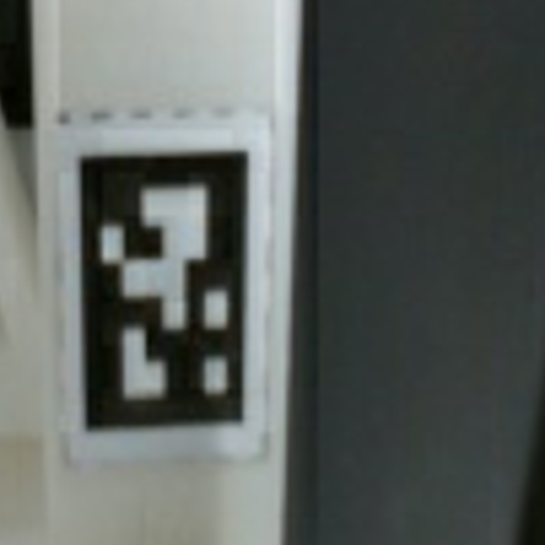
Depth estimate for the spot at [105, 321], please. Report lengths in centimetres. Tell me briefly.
That's 10 centimetres.
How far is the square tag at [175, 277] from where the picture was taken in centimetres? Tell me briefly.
It's roughly 10 centimetres from the lens.
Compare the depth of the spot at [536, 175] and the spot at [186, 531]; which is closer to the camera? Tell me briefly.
The spot at [186, 531] is nearer the lens.
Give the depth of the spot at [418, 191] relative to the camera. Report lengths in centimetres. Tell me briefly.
22 centimetres, roughly.
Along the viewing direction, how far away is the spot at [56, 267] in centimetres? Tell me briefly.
I'd estimate 10 centimetres.
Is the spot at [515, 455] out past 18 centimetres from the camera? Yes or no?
yes
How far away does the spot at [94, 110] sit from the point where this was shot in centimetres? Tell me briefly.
Approximately 10 centimetres.
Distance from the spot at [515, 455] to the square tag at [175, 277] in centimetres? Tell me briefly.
Around 15 centimetres, point to point.
